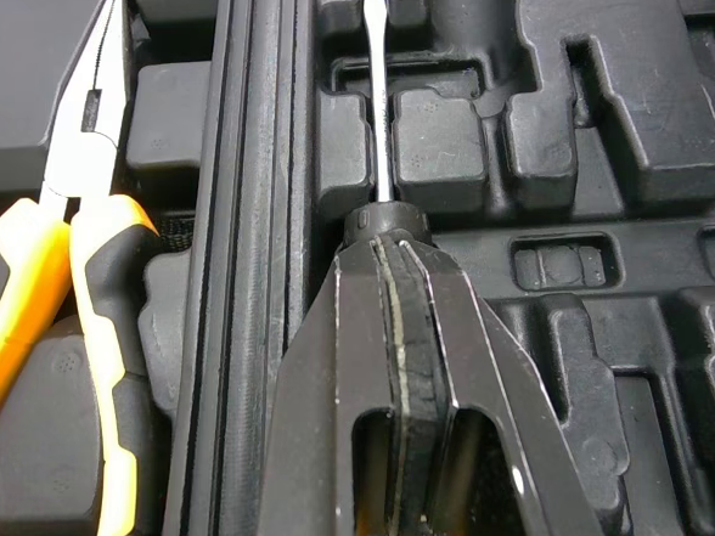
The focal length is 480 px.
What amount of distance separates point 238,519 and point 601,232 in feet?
0.32

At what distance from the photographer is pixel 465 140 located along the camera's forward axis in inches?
4.33

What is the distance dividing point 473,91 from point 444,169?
0.04 m

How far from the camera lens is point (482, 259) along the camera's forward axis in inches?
4.43

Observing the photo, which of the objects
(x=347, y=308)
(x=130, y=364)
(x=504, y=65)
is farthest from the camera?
(x=504, y=65)

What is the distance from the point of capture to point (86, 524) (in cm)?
8.8

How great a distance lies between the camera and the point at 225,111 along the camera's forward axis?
11.2 cm

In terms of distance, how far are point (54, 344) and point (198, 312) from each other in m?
0.03

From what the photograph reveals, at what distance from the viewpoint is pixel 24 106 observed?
0.12m

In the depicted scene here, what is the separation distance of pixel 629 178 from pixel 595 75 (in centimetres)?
2.9

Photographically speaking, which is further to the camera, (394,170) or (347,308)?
(394,170)

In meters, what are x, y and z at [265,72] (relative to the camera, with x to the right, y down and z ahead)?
(-0.022, -0.047, 0.115)

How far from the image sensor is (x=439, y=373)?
0.06m

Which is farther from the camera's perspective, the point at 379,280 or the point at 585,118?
the point at 585,118

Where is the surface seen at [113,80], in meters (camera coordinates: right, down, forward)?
(-0.063, -0.049, 0.124)

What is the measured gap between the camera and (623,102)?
11.2 centimetres

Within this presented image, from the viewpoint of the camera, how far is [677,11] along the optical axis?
0.396 ft

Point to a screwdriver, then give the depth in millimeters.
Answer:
(375, 97), 118 millimeters
